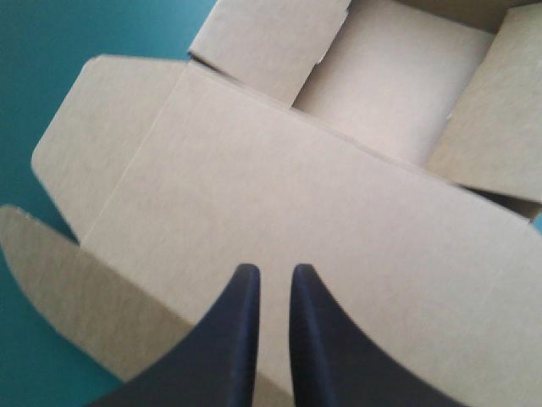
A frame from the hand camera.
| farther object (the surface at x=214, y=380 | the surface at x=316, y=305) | The surface at x=316, y=305 |
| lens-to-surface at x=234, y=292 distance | 0.099 meters |
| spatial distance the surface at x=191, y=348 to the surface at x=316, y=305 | 0.030 meters |
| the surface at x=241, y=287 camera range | 0.101 meters |
